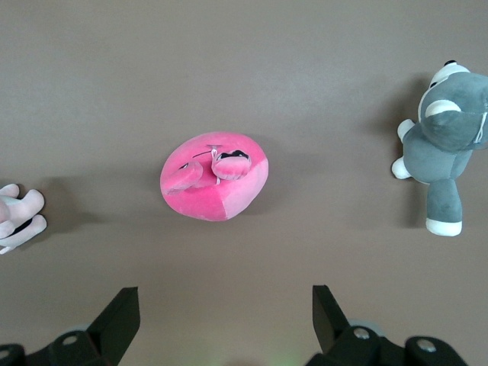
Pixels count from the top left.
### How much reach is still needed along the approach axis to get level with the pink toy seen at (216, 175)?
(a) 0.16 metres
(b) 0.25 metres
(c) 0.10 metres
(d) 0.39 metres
(b)

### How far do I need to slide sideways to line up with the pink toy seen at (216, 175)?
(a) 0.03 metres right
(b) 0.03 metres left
(b)

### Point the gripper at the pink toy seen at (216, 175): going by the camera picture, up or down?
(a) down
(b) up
(b)

